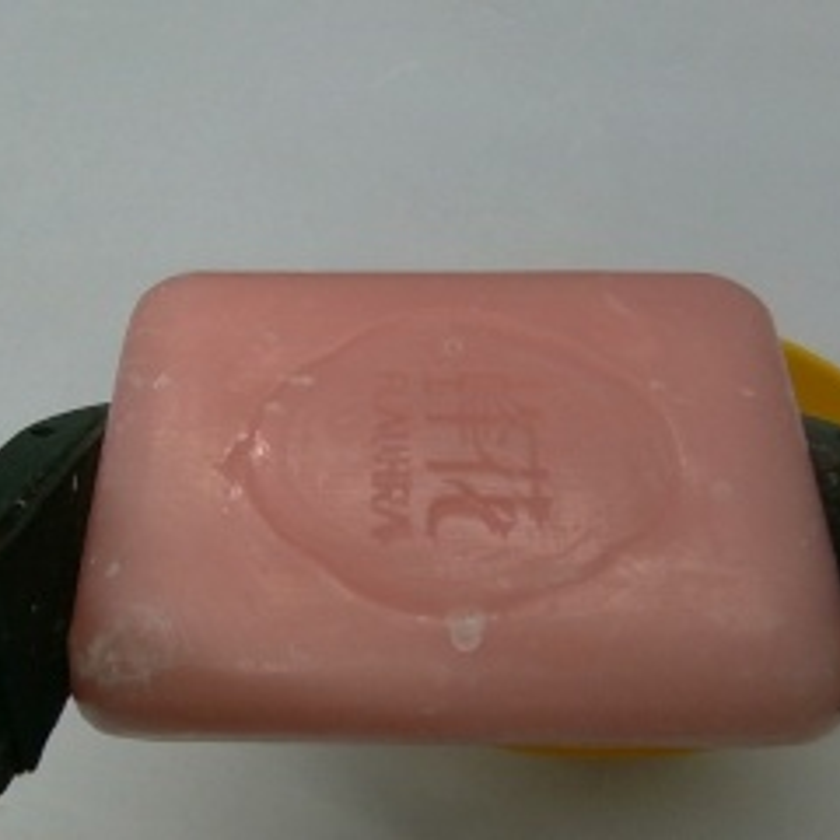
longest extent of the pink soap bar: 0.072 m
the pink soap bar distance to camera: 0.071 m
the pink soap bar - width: 0.048 m
